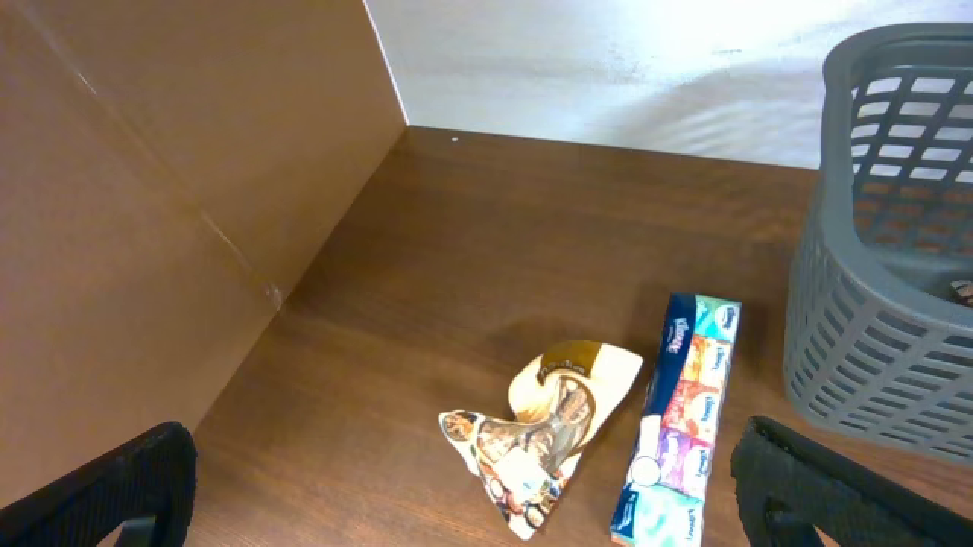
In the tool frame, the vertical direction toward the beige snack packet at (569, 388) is down.
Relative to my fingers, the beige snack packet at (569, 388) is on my right.
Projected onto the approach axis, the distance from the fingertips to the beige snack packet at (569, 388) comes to 34.3 cm.
